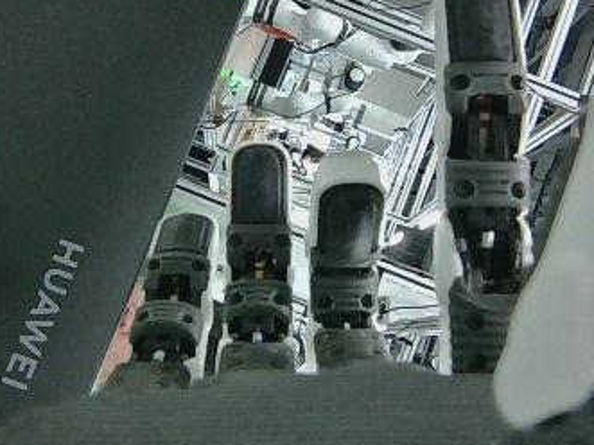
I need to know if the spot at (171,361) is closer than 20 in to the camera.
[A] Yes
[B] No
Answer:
[A]
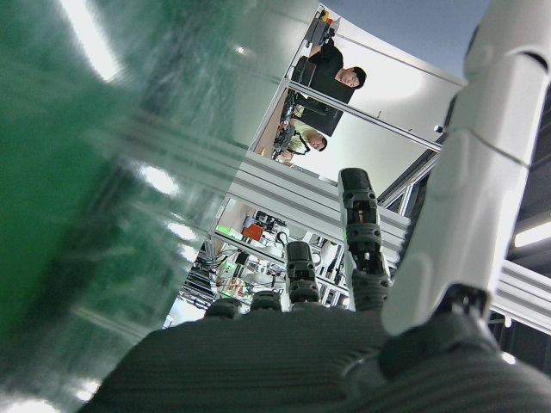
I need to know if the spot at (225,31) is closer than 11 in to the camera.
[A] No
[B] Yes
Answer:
[B]
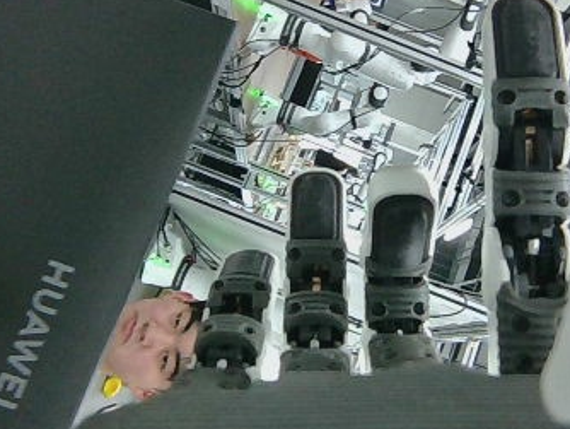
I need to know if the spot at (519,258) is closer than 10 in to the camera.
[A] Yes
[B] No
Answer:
[A]
